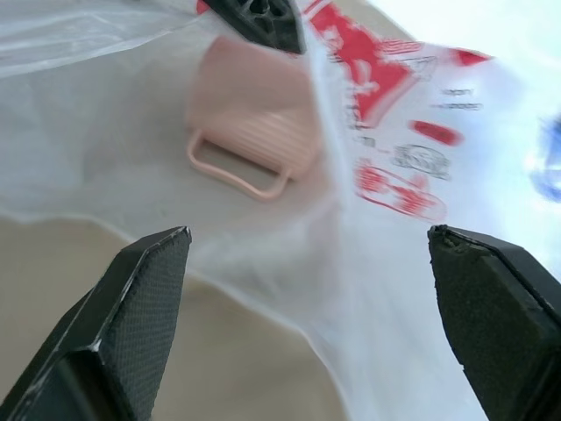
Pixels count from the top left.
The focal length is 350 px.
deeper object, the point at (443,247) vs the point at (261,23) ... the point at (261,23)
deeper object, the point at (220,185) vs the point at (510,351) ... the point at (220,185)
deeper object, the point at (162,248) vs the point at (268,162) ... the point at (268,162)
Euclidean the point at (162,248)–the point at (443,247) ... 7.2cm
the point at (508,338) camera distance ... 6.4cm
